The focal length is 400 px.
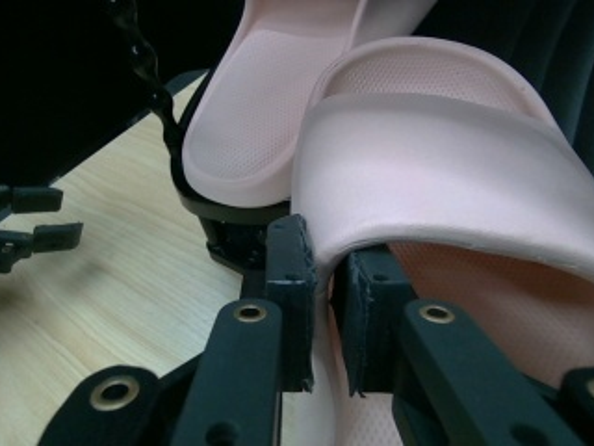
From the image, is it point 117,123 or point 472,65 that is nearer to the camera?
point 472,65

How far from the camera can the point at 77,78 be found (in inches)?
49.01

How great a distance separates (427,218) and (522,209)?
0.025 m

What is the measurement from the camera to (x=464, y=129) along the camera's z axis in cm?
15.2

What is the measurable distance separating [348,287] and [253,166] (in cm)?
12.3

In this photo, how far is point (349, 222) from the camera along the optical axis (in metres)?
0.100

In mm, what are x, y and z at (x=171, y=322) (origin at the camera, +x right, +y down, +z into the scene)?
(-98, 78, 311)

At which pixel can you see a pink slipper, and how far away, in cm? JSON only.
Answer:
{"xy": [448, 175], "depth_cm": 11.4}

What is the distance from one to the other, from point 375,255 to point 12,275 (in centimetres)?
40.7

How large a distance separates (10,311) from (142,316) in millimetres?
131

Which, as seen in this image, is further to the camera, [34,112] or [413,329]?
[34,112]

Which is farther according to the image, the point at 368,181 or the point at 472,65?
the point at 472,65

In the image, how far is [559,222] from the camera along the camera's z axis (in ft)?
0.319

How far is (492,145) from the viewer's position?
0.140 metres

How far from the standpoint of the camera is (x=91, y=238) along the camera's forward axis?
39.2 cm

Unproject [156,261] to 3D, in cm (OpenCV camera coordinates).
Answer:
(-12.6, 3.4, 35.7)

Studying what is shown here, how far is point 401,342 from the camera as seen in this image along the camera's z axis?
0.075m

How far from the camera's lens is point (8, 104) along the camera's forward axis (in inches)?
44.82
